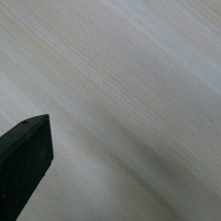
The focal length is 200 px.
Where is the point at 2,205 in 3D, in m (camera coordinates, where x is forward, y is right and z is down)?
(0.062, -0.032, 0.028)

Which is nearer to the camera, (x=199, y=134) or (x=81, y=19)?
(x=199, y=134)

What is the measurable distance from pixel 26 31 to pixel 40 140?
4.45 inches

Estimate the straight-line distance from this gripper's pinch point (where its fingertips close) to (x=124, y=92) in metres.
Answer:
0.04

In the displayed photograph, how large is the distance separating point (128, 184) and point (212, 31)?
0.414 feet

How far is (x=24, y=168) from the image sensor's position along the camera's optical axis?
7.2 centimetres

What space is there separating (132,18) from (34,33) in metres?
0.08

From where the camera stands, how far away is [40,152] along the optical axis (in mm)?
84

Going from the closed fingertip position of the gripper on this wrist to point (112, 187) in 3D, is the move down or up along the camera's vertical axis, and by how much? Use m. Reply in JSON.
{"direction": "down", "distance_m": 0.047}

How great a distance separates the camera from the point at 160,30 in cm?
14.7

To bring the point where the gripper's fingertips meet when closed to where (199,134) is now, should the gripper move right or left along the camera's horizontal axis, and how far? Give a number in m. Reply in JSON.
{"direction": "right", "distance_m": 0.044}

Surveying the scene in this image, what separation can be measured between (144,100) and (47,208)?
0.10 meters

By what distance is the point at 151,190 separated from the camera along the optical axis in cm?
13.5

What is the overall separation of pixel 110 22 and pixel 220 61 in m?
0.09

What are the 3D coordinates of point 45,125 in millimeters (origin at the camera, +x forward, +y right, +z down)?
(88, -28, 7)

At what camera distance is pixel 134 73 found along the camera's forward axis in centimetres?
14.6

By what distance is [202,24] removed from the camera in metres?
0.14

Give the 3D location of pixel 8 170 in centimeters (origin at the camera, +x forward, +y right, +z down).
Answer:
(6.3, -3.1, 1.8)

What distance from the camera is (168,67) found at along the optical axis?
0.470 ft

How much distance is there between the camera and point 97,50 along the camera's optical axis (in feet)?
0.50

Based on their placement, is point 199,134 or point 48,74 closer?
point 199,134

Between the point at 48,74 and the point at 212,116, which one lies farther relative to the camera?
the point at 48,74

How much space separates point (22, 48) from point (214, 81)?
14.7cm

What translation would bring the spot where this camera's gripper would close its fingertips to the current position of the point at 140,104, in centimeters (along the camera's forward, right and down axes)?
(3.1, 0.4, -1.1)

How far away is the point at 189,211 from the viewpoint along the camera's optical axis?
5.11 inches
